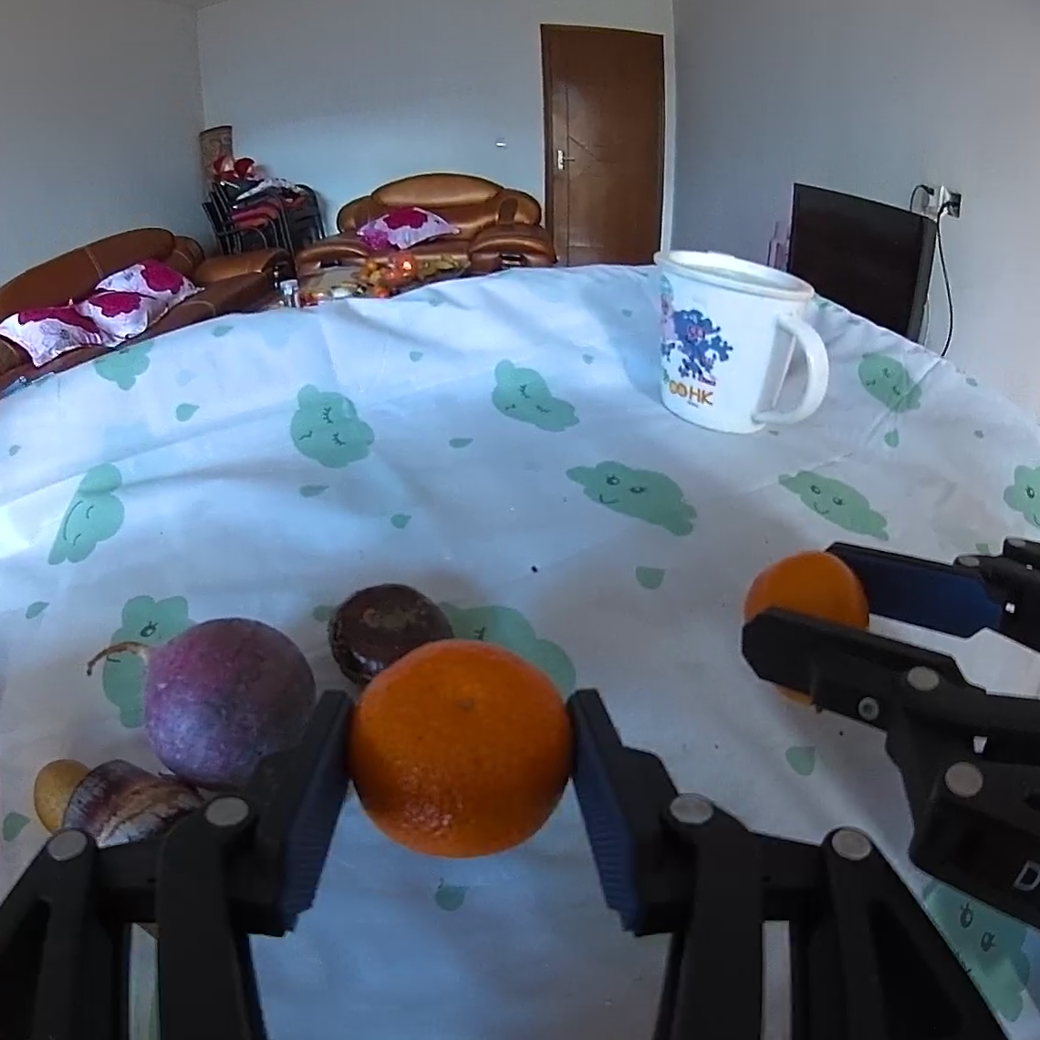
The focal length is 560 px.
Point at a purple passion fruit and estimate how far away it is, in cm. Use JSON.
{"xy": [230, 702], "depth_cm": 12.3}
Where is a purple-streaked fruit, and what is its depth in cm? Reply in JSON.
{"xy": [134, 802], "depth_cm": 10.8}
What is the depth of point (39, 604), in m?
0.211
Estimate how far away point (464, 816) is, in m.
0.093
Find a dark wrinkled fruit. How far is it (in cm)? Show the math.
Position in the image: (390, 629)
Opposite edges: (331, 653), (431, 599)
Size in the image = sqrt((431 - 331)^2 + (653 - 599)^2) = 114 px
True size ≈ 3.6 cm
Distance from the camera = focal length * true size / size in the image = 560 * 3.6 / 114 = 17.7 cm
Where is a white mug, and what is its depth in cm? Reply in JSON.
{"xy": [736, 341], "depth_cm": 26.2}
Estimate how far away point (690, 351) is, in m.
0.284
